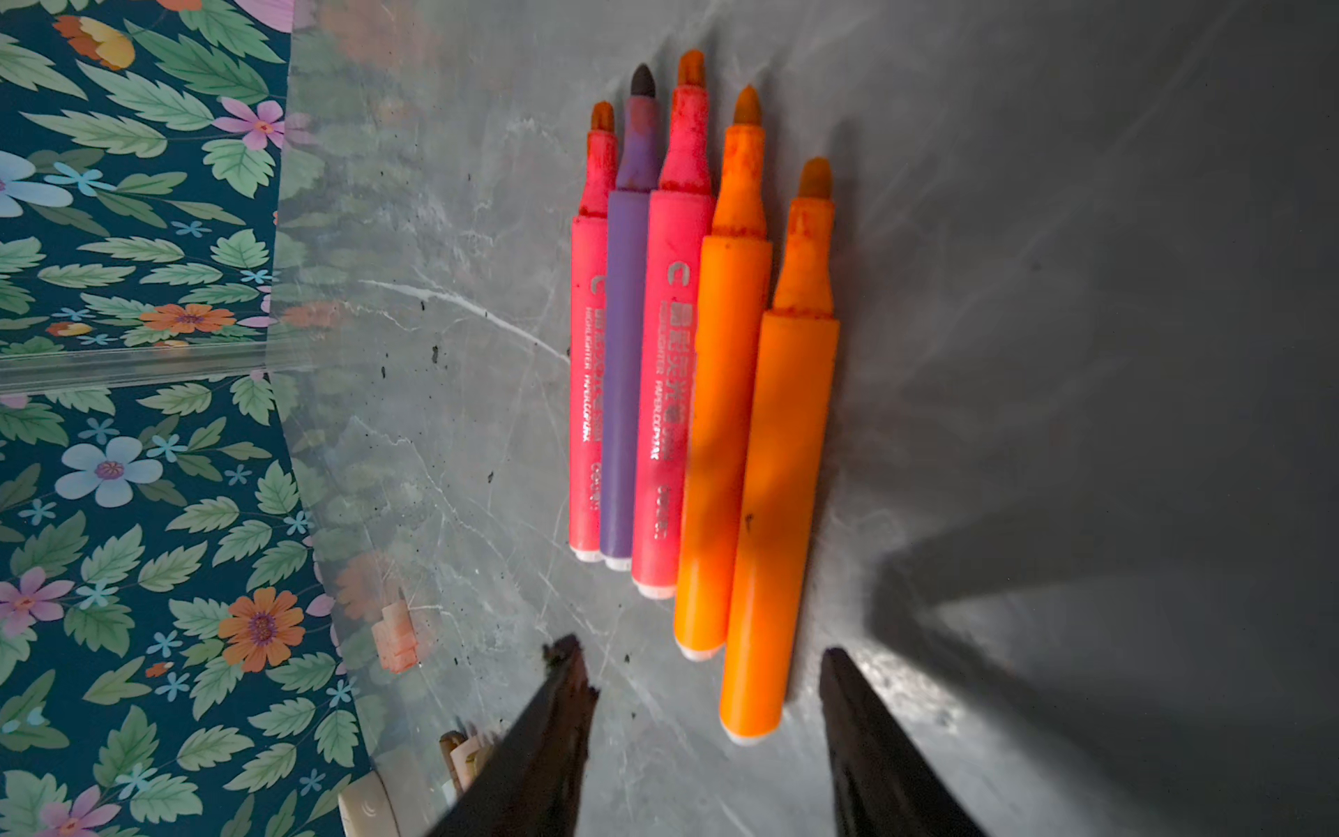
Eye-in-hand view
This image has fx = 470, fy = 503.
1. Quick check: width of the orange pen at pixel x=797, y=338, in cm?
1.5
